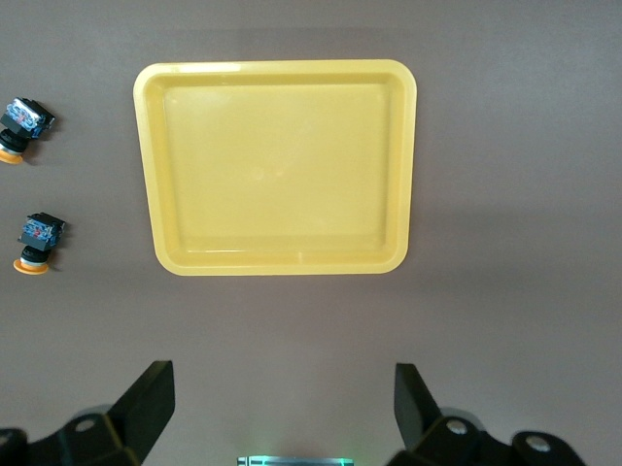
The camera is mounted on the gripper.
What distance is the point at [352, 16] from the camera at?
Its depth is about 44.1 centimetres.

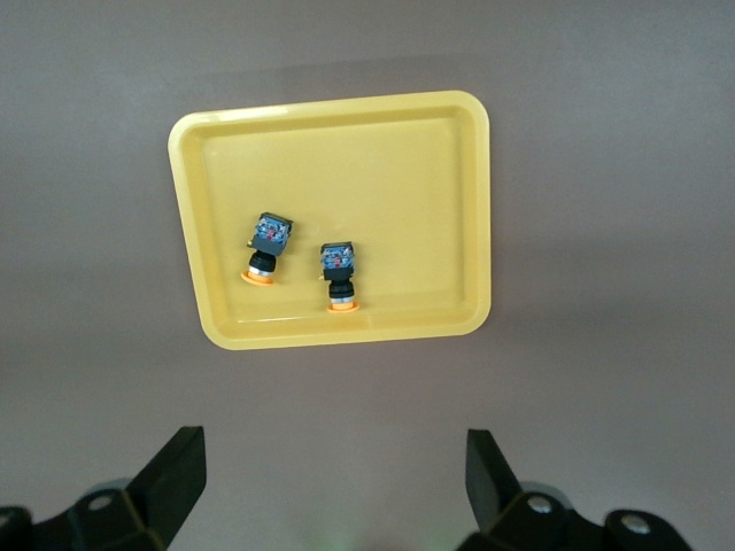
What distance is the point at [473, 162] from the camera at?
Its depth is about 46.9 centimetres.

